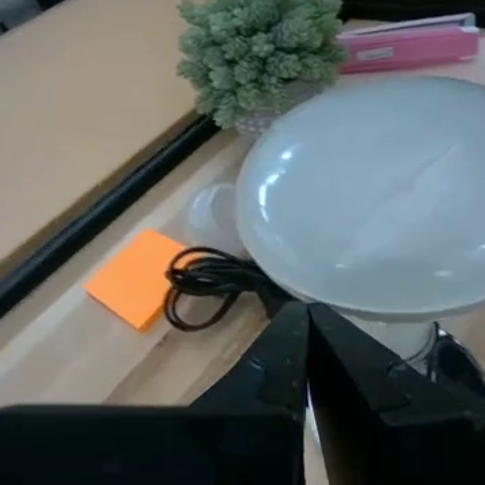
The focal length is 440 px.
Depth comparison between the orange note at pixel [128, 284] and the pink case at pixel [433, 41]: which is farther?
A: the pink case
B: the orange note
A
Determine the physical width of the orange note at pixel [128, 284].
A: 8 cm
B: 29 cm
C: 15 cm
A
